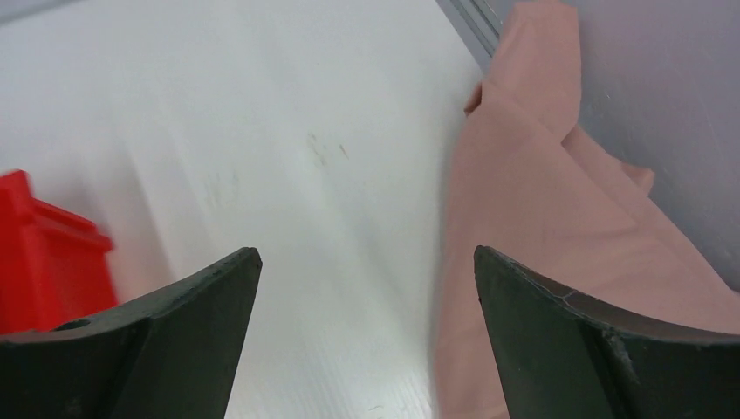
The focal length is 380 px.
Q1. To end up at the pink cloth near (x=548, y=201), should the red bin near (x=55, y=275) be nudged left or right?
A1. right

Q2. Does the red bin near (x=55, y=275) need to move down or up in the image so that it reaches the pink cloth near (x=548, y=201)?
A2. up

